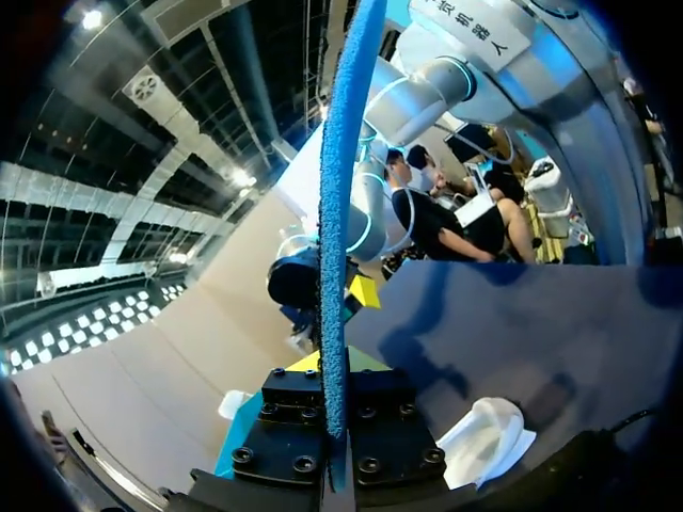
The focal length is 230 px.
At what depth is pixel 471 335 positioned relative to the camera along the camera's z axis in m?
0.403

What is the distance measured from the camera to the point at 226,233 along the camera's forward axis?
669.0 centimetres

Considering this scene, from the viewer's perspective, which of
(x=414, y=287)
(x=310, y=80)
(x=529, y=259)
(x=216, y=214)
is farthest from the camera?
(x=216, y=214)

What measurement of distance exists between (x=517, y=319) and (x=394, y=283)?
66.0 centimetres

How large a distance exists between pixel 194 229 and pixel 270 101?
14.197 feet

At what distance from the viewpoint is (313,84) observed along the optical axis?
199.89 inches

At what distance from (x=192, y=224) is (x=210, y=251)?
121.4 cm

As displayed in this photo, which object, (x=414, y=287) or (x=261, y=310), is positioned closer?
(x=414, y=287)

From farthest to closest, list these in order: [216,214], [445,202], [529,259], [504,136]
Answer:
[216,214] > [504,136] > [445,202] > [529,259]

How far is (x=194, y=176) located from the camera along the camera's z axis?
4.620 metres

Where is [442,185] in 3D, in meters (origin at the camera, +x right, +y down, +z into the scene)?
(0.752, -0.557, 1.466)

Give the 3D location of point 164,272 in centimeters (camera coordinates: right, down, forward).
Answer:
(-563.1, 36.5, 568.8)

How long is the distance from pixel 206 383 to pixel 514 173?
13.137ft

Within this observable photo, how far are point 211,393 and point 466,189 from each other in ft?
10.333

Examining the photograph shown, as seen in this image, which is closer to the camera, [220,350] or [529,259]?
[529,259]

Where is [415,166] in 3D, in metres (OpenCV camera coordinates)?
(0.683, -0.846, 1.823)

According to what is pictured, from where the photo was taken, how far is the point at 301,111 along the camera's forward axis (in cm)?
580.8

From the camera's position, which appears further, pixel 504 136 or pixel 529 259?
pixel 504 136

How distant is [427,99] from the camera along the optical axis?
0.947 feet

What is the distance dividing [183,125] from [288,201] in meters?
3.240

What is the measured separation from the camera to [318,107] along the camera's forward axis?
5920mm

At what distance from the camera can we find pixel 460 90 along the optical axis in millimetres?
330

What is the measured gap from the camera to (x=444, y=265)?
73.8cm
